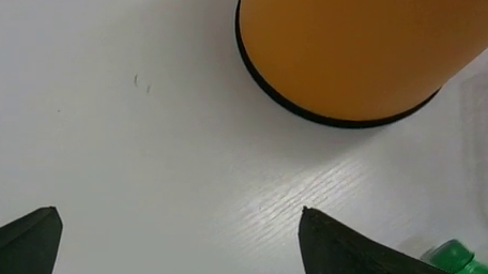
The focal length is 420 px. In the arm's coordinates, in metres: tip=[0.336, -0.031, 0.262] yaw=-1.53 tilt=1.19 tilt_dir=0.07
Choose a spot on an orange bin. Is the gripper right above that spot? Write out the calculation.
Orange bin: pixel (367, 5)
Spot straight below the gripper: (209, 271)
Error right in the image ≈ 0.109 m
Error up in the image ≈ 0.143 m
Image right, in the arm's axes = (cos(yaw), sin(yaw)) = (cos(-1.53), sin(-1.53)) = (0.041, -0.999)
Image up, in the arm's axes = (-sin(yaw), cos(yaw)) = (0.999, 0.041)
Move = error right * image right + error up * image up = 0.109 * (0.041, -0.999) + 0.143 * (0.999, 0.041) = (0.147, -0.103) m
Target = tip + move = (0.336, -0.031) + (0.147, -0.103) = (0.483, -0.134) m
Distance to move = sqrt(0.147^2 + (-0.103)^2) = 0.179 m
Lined up (within 0.02 m)? 0.179 >= 0.02, so no
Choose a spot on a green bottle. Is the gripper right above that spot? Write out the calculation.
Green bottle: pixel (451, 257)
Spot straight below the gripper: (209, 271)
Error right in the image ≈ 0.205 m
Error up in the image ≈ 0.005 m
Image right, in the arm's axes = (cos(yaw), sin(yaw)) = (cos(-1.53), sin(-1.53)) = (0.041, -0.999)
Image up, in the arm's axes = (-sin(yaw), cos(yaw)) = (0.999, 0.041)
Move = error right * image right + error up * image up = 0.205 * (0.041, -0.999) + 0.005 * (0.999, 0.041) = (0.013, -0.205) m
Target = tip + move = (0.336, -0.031) + (0.013, -0.205) = (0.349, -0.236) m
Distance to move = sqrt(0.013^2 + (-0.205)^2) = 0.205 m
Lined up (within 0.02 m)? 0.205 >= 0.02, so no
